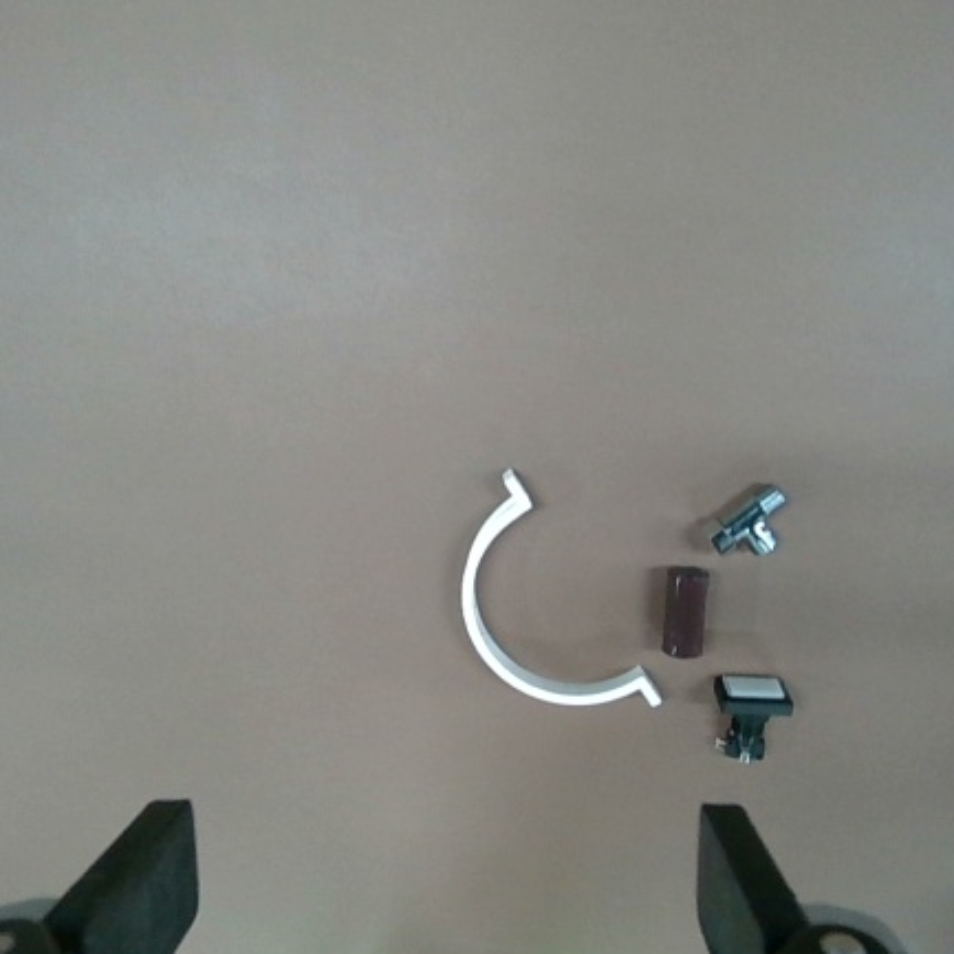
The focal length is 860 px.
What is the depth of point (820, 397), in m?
0.587
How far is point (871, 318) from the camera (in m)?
0.574
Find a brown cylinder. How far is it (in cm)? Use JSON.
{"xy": [686, 584], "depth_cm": 59.6}
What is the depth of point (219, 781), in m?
0.674
